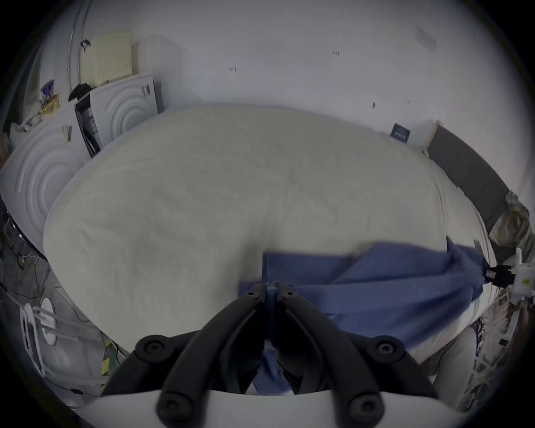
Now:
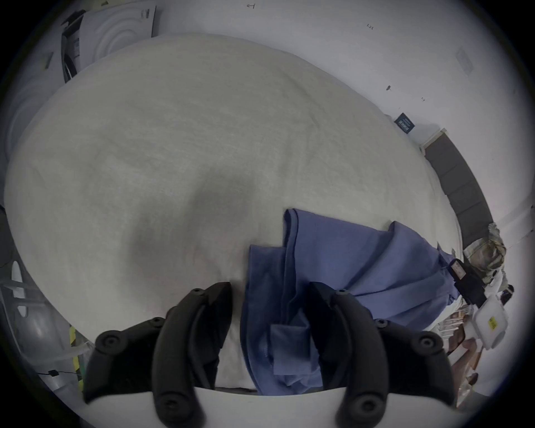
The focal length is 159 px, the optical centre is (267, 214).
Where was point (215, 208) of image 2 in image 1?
[221, 261]
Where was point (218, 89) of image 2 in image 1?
[217, 173]
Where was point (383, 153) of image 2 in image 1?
[368, 181]
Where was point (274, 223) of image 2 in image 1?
[258, 266]
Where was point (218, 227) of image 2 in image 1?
[223, 271]
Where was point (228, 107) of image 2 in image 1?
[225, 189]
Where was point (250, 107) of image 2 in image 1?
[240, 184]
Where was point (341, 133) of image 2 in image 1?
[318, 181]
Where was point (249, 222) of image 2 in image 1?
[241, 267]
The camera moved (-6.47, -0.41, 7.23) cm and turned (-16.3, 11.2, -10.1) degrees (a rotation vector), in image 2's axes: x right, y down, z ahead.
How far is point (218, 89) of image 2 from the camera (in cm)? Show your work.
Match in image 1: (217, 173)
Lens distortion: too large to triangulate
Estimated depth ≈ 18.5 cm
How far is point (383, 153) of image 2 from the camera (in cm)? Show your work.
Match in image 1: (368, 181)
Lens distortion: too large to triangulate
Estimated depth ≈ 29.7 cm
